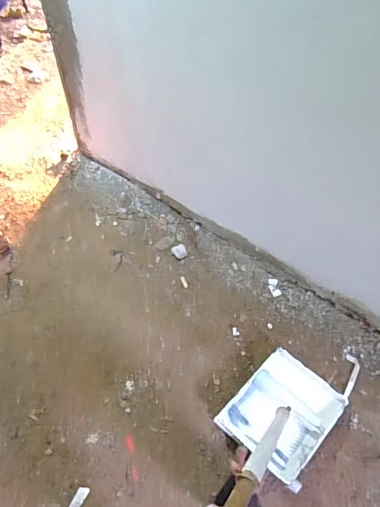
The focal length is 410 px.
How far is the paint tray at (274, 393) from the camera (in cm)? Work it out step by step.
Edges: (357, 361), (267, 466)
Physical span ≈ 46.6 cm
Apparent span = √((357 − 267)² + (466 − 361)²) = 138 px
Depth = focal length × physical span ÷ apparent span = 410 × 46.6 ÷ 138 = 138.4 cm
